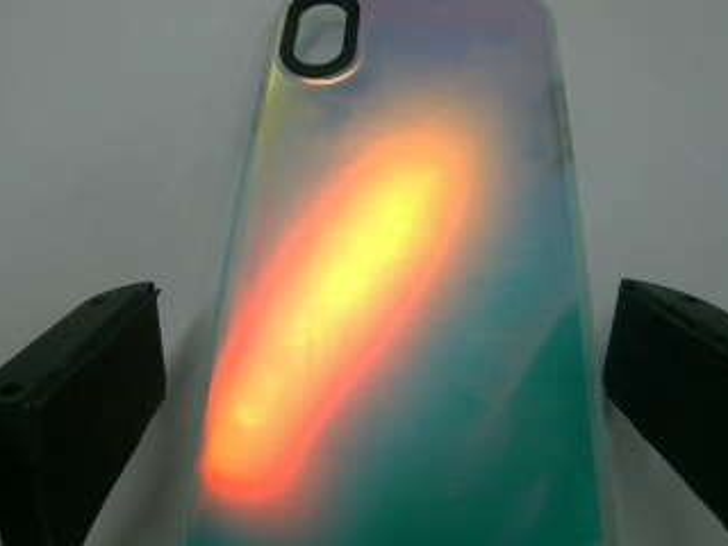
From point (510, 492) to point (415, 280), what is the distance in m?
0.045

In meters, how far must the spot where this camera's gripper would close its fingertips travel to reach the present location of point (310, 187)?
0.031

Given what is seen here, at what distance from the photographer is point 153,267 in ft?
0.370

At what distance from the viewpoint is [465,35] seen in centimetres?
13.6

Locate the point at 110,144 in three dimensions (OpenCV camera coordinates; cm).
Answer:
(-6.7, -3.4, 12.6)

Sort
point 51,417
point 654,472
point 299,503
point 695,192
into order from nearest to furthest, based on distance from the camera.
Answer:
1. point 51,417
2. point 299,503
3. point 654,472
4. point 695,192

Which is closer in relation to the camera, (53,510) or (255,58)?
(53,510)

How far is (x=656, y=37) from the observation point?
144mm

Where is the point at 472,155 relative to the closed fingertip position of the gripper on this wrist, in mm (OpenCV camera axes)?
(24, -36, 8)

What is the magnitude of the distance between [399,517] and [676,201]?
0.099m

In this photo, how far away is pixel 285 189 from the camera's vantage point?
11.7cm

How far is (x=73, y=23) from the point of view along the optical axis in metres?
0.144

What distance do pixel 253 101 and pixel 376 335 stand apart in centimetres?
7.4

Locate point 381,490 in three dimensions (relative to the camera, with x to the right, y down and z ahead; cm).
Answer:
(0.3, 3.5, 8.0)

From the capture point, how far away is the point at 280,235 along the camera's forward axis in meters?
0.112

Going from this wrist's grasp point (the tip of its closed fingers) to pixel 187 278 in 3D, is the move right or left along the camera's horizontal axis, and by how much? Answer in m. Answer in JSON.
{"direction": "left", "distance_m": 0.043}

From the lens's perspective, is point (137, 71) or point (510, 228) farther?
point (137, 71)

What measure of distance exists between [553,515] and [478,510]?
12 mm

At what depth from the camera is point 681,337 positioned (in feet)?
0.249

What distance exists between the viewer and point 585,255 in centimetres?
11.6

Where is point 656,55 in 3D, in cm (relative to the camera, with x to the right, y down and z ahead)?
(8.1, -6.0, 14.1)

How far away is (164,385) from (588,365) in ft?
0.263

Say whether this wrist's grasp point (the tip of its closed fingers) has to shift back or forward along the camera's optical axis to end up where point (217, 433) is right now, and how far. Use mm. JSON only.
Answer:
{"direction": "back", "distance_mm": 32}

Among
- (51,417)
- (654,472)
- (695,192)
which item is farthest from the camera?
(695,192)

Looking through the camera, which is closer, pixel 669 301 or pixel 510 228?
pixel 669 301

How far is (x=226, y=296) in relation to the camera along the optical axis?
0.109 metres

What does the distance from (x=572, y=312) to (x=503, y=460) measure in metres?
0.036
